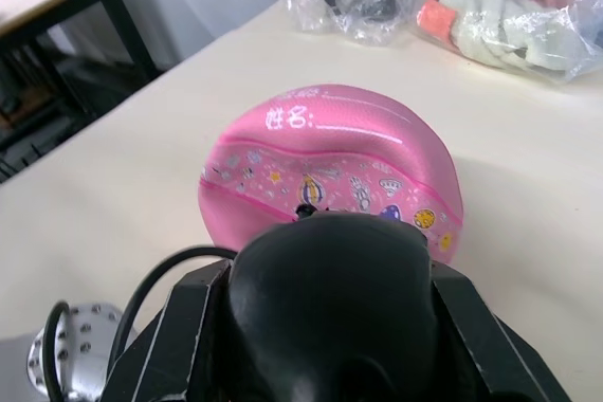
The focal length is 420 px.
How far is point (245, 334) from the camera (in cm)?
6.5
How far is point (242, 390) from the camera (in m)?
0.066
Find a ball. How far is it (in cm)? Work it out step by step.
Location: (333, 163)
Opposite edges: (205, 161), (456, 178)
Apparent size = √((456 − 205)² + (178 − 161)²) = 252 px
Physical size ≈ 16.4 cm
Depth = focal length × physical size ÷ apparent size = 420 × 16.4 ÷ 252 = 27.3 cm
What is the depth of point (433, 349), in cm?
6.4
